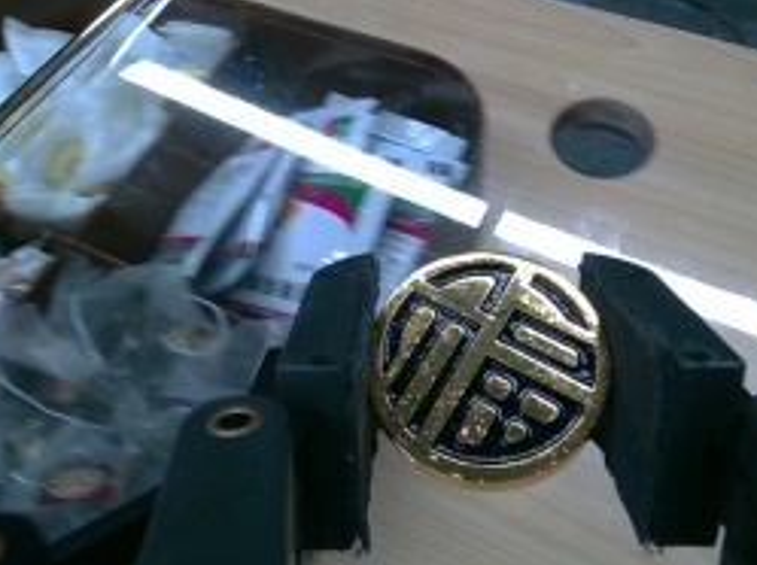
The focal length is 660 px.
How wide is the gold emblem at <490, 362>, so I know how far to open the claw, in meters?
0.030

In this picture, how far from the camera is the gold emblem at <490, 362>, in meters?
0.083

